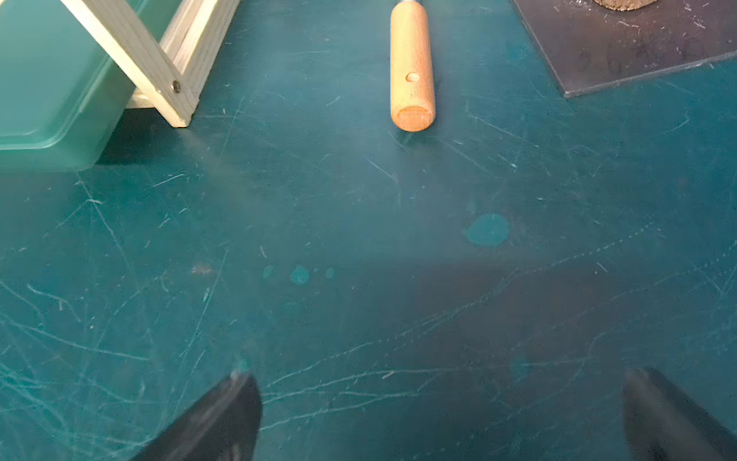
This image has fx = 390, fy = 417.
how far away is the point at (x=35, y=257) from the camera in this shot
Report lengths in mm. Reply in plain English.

The distance between the lens and the point at (x=35, y=257) is 217 mm.

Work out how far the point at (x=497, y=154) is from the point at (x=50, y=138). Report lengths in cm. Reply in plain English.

Straight-line distance, the point at (x=497, y=154) to the point at (x=50, y=138): 20.3 cm.

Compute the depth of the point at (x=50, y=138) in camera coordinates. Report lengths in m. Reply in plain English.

Looking through the camera, the point at (x=50, y=138) is about 0.189 m away.

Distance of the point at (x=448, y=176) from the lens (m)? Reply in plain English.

Seen from the camera, the point at (x=448, y=176) lies at a depth of 0.197 m.

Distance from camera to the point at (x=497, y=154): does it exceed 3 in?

Yes

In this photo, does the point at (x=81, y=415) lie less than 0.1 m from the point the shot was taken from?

No

